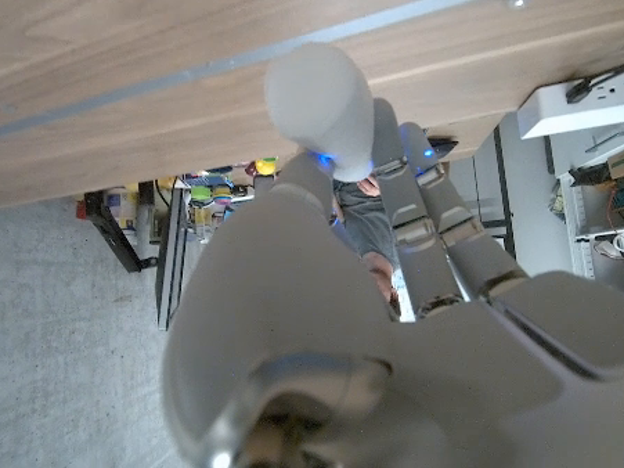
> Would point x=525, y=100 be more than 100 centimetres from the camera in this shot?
no
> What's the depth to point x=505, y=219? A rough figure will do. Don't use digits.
one hundred eighty-six centimetres
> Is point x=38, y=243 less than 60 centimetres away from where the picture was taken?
no
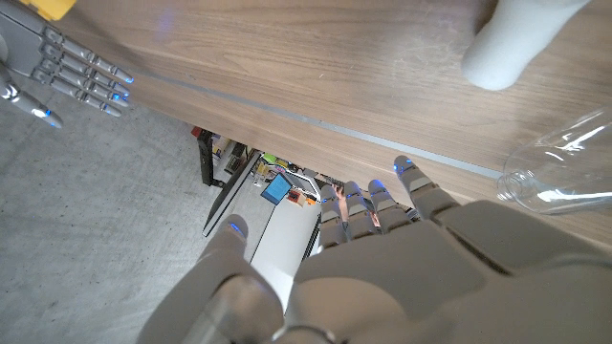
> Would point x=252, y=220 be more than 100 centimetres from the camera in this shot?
yes
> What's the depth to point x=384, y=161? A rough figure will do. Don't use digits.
thirty-seven centimetres
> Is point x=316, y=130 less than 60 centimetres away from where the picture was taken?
yes
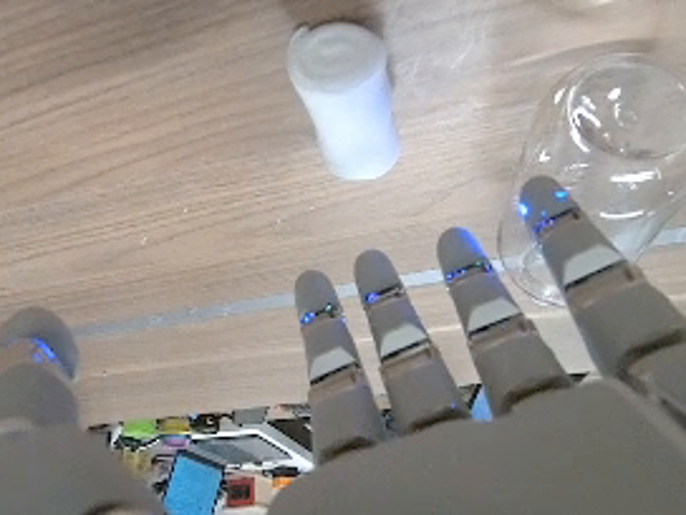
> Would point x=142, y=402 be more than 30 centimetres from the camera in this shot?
yes
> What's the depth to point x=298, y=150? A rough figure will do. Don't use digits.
twenty-seven centimetres
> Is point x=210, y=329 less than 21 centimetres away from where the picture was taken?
no
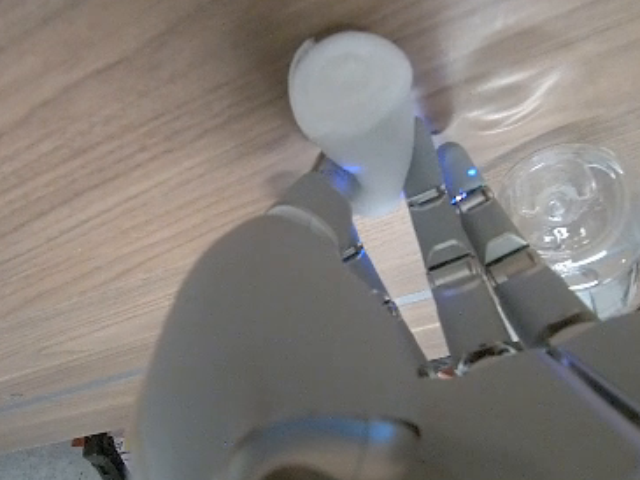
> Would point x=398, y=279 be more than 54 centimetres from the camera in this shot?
no
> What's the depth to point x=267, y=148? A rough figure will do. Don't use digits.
sixteen centimetres
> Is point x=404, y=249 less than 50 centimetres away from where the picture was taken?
yes
